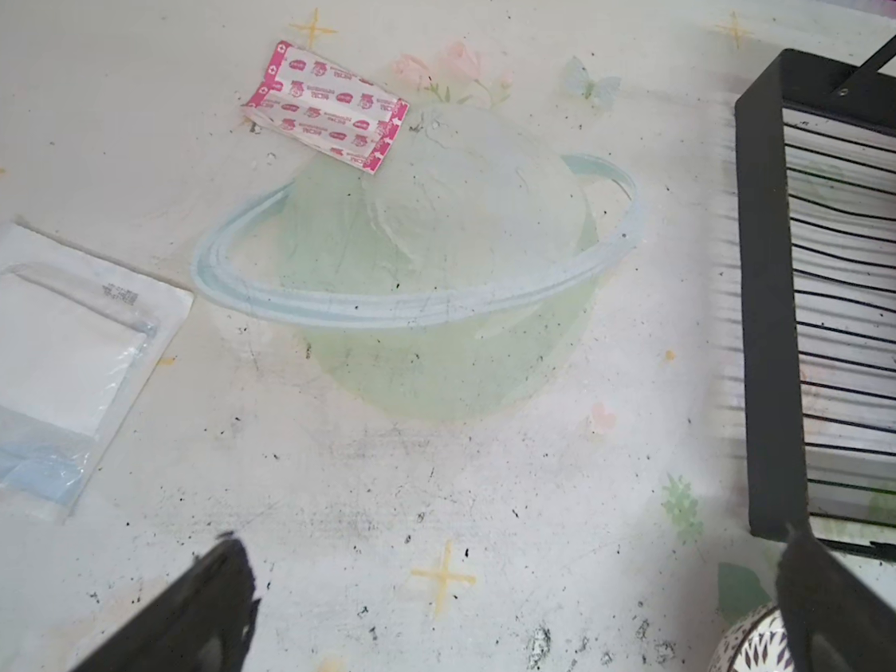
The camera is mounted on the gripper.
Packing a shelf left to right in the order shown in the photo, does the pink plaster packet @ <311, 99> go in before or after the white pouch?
After
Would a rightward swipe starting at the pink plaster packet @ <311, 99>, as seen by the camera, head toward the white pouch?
No
